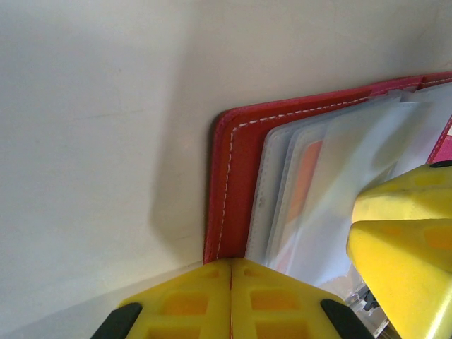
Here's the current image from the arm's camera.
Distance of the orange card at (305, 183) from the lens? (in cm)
8.6

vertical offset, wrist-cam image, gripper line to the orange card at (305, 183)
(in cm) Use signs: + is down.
-3.0

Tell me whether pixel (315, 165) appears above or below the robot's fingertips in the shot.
above

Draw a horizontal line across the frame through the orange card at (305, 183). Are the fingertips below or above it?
below

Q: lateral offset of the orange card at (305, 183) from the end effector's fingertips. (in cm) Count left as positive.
-2.3

